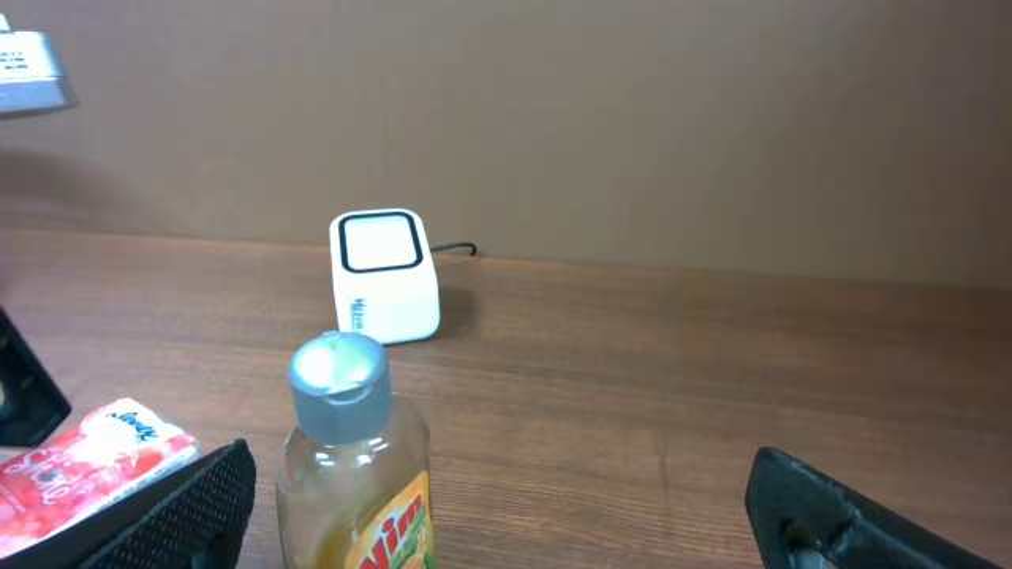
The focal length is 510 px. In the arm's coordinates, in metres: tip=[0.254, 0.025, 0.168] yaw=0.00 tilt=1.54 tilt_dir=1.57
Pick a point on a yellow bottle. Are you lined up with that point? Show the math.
Yellow bottle: at (353, 481)
Where the gripper would land if it went straight down: below the picture
Error right in the picture ≈ -0.046 m
Error up in the picture ≈ 0.048 m
Picture right, in the arm's axes = (cos(yaw), sin(yaw)) = (cos(0.00), sin(0.00)) = (1.000, 0.000)
Picture up, in the arm's axes = (-sin(yaw), cos(yaw)) = (0.000, 1.000)
Move = error right × picture right + error up × picture up = -0.046 × (1.000, 0.000) + 0.048 × (0.000, 1.000) = (-0.046, 0.048) m
Goal = tip + move = (0.254, 0.025) + (-0.046, 0.048) = (0.208, 0.073) m
Length of the move = √((-0.046)² + 0.048²) = 0.066 m
Lined up (within 0.02 m)? 0.066 ≥ 0.02, so no
